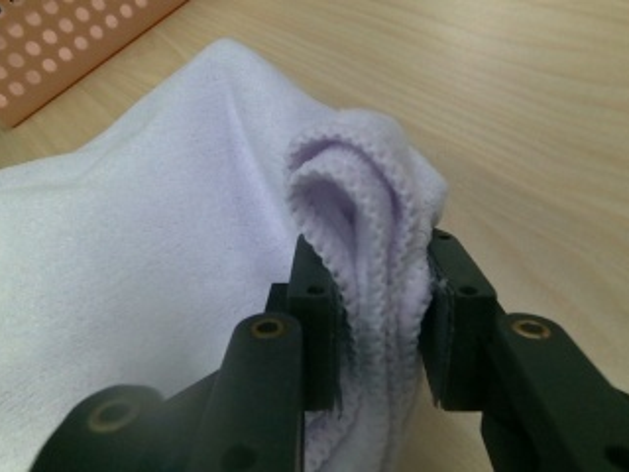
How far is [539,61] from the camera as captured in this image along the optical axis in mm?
218

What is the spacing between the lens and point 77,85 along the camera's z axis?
359mm

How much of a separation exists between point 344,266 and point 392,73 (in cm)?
19.7

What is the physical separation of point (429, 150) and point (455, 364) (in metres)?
0.15

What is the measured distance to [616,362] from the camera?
0.449 feet

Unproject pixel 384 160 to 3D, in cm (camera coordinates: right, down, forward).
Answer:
(1.3, -1.4, 7.9)

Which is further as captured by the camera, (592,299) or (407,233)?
(592,299)

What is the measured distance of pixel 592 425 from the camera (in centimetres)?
4.8

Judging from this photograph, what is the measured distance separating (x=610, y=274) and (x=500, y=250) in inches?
1.55

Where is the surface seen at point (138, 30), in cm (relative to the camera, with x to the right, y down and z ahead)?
(-15.0, -17.6, 37.1)

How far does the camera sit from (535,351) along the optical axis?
6.2 cm

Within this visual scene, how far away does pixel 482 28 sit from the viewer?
0.25 m

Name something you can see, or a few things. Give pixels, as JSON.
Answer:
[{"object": "towel", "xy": [116, 295]}]

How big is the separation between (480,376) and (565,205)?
0.13 m

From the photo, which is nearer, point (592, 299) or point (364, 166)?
point (364, 166)

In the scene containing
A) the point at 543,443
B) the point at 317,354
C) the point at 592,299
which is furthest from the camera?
the point at 592,299

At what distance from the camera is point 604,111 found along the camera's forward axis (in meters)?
0.19

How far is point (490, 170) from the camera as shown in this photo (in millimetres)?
192
